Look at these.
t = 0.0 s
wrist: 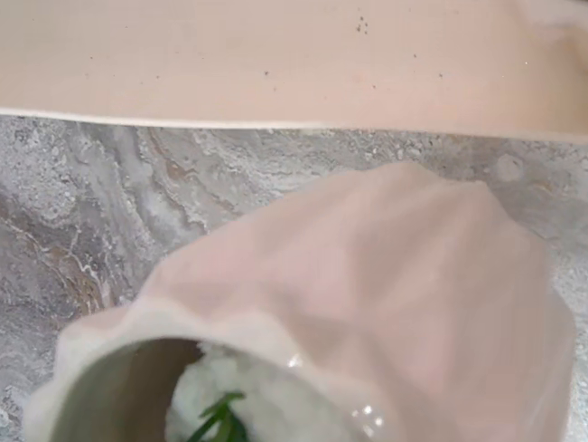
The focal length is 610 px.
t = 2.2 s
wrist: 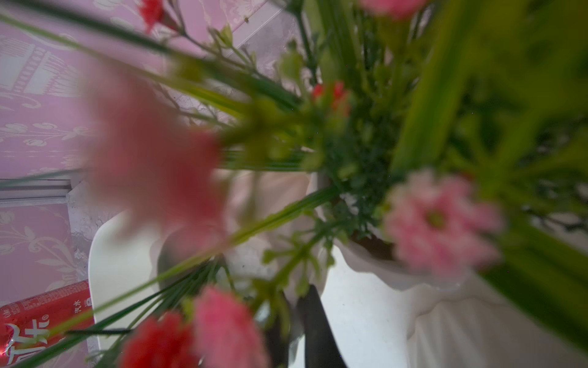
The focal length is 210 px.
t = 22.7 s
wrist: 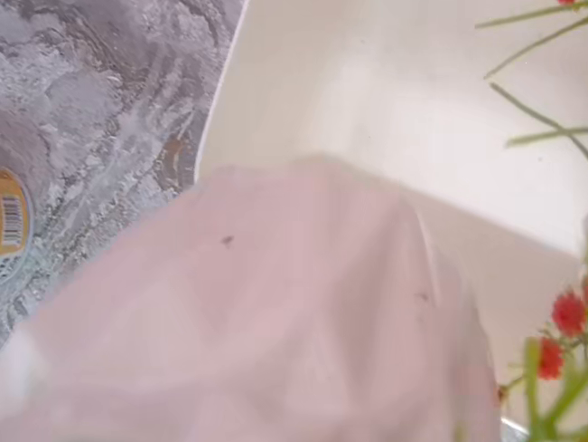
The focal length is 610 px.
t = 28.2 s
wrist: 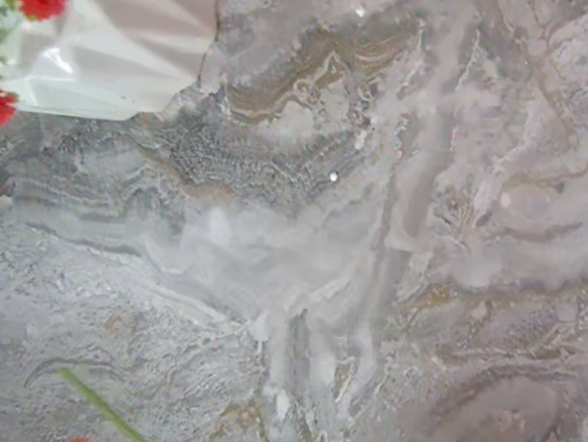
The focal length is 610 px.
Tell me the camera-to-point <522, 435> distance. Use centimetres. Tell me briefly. Maybe 22.6 cm.
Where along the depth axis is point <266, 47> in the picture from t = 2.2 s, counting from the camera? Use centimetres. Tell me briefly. Around 21.5 cm.
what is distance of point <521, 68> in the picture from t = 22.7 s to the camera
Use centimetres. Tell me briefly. Around 28.5 cm.
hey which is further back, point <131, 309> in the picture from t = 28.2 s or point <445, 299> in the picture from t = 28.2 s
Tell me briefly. Probably point <131, 309> in the picture from t = 28.2 s.
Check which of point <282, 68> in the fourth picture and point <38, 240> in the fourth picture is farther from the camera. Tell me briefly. I'd go with point <38, 240> in the fourth picture.
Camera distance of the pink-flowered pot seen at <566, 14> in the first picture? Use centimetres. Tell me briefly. About 13.3 cm.
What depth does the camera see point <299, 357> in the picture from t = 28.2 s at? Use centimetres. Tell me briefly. 26.6 cm.
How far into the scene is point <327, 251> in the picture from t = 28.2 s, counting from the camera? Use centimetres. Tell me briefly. Its depth is about 25.7 cm.
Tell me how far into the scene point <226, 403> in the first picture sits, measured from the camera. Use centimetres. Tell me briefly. It's roughly 11.7 cm from the lens.
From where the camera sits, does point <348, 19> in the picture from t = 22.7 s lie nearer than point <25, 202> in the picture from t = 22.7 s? yes
